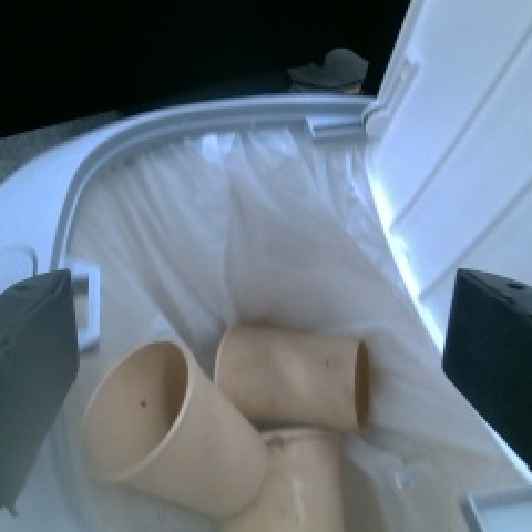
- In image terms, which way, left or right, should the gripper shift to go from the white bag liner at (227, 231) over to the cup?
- Right.
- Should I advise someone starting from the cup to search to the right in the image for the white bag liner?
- No.
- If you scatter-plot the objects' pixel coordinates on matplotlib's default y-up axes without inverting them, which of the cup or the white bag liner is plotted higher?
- The cup.
